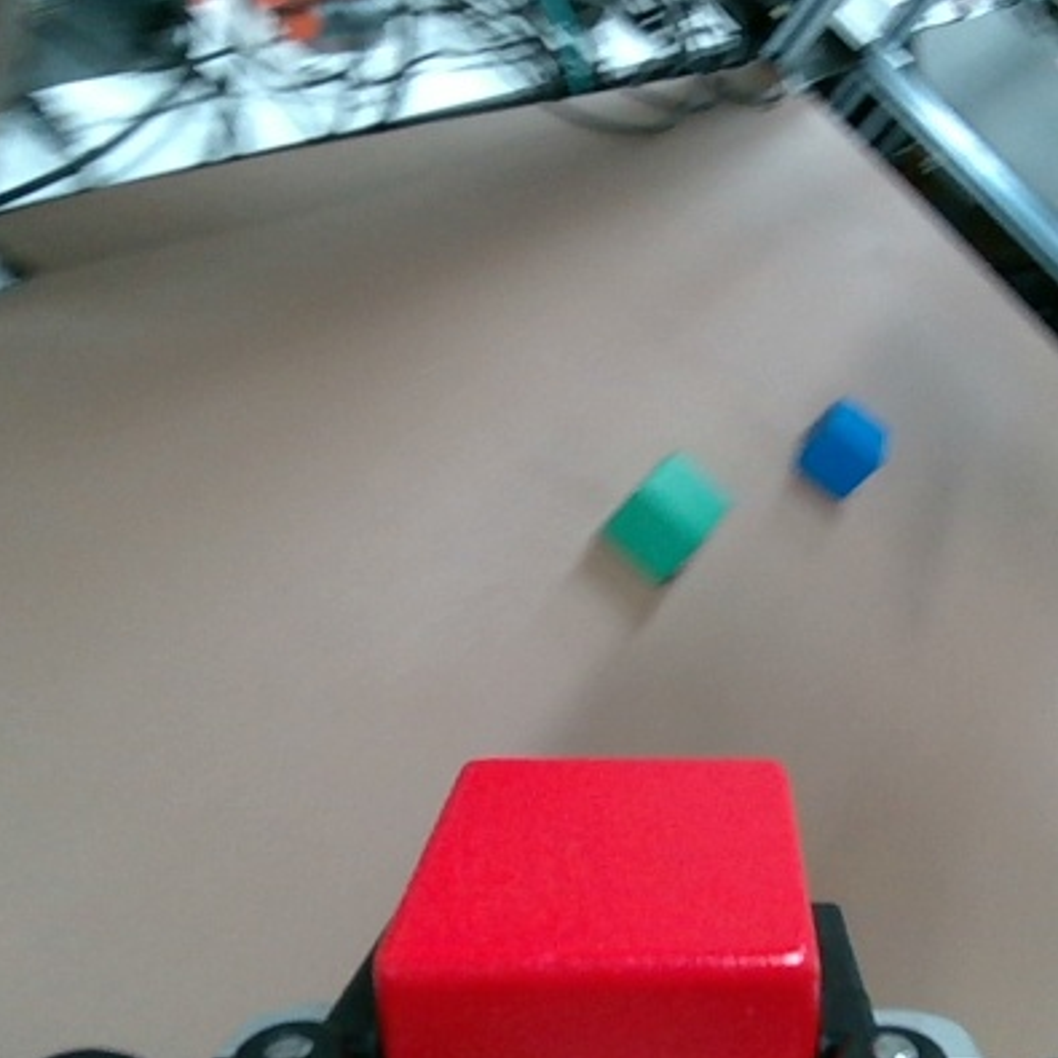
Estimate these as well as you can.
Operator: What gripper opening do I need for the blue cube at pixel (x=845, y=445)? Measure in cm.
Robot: roughly 6.8 cm
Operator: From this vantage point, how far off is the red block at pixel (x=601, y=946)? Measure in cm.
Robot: roughly 11.3 cm
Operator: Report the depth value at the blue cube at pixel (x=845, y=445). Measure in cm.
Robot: roughly 79.9 cm
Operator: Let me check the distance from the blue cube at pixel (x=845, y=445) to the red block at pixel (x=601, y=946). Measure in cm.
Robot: roughly 71.1 cm
